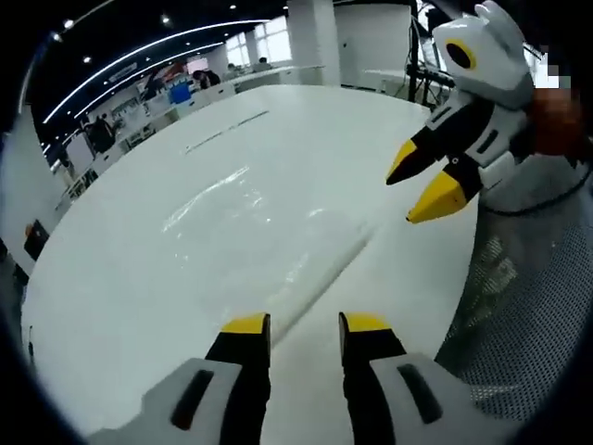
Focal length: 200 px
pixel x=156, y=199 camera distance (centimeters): 31
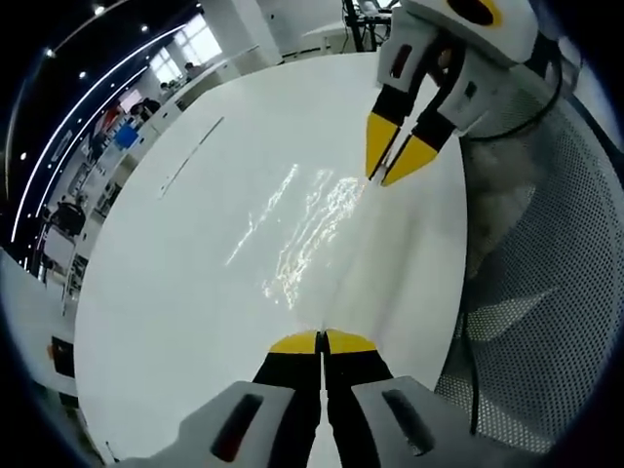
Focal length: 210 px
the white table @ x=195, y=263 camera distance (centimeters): 27
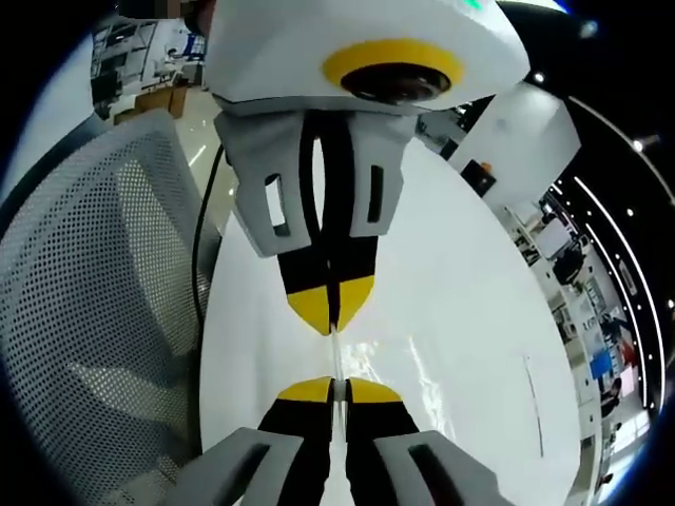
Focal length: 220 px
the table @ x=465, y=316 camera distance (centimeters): 31
